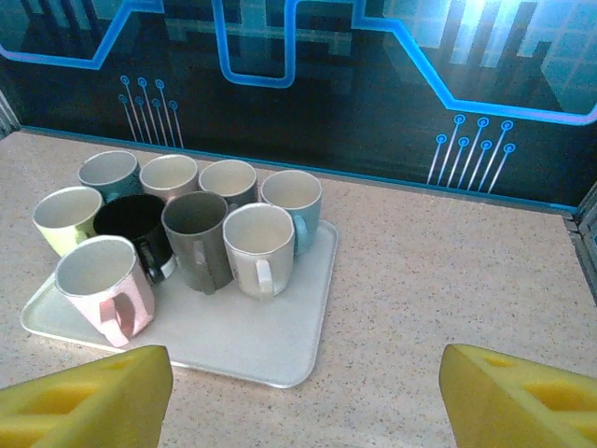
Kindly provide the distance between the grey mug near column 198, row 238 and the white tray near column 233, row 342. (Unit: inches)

around 5.3 in

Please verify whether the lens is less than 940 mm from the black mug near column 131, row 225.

yes

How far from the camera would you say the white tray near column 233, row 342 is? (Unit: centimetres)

around 44.5 cm

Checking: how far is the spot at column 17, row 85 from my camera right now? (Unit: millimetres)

around 761 mm

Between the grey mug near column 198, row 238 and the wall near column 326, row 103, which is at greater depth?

the wall

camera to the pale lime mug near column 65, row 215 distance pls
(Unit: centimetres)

around 48.6 cm

